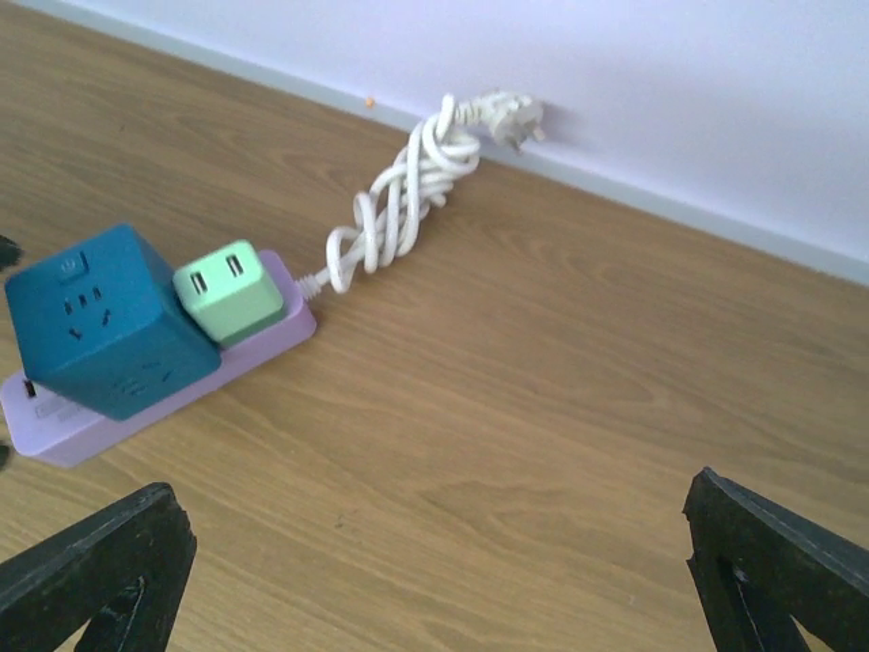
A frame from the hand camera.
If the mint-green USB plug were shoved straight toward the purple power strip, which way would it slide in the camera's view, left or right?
left
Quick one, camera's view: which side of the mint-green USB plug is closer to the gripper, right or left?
right
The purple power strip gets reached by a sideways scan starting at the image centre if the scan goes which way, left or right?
left
